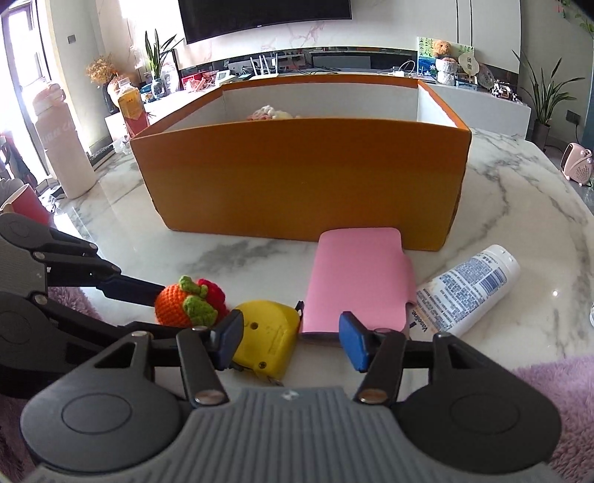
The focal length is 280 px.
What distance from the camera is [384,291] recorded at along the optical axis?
18.1 cm

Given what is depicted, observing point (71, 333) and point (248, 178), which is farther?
point (248, 178)

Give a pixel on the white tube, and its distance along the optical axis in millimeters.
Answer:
[466, 294], 172 millimeters

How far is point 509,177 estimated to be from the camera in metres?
0.32

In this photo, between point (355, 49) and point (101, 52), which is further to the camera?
point (101, 52)

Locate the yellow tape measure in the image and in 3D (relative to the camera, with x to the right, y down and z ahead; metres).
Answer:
(269, 336), at (-0.015, 0.055, 0.170)

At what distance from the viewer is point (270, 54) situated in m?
1.62

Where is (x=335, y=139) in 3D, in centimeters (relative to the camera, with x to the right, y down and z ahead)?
(2.9, -7.7, 18.4)

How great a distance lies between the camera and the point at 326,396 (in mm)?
55

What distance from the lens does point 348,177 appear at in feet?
0.66

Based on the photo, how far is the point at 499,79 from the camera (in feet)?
3.96

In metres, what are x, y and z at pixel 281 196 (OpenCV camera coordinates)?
(-0.010, -0.044, 0.230)

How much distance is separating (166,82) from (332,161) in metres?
2.41

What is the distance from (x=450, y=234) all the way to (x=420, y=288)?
3.62 inches

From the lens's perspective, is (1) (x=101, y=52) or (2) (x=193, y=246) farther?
(1) (x=101, y=52)

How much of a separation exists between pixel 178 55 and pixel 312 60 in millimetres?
1118

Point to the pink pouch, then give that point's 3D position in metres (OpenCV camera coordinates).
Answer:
[358,282], at (0.046, 0.023, 0.192)

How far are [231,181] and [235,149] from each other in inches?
1.28

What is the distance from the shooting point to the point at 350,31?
1.37 metres

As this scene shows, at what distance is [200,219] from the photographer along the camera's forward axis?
0.27 m
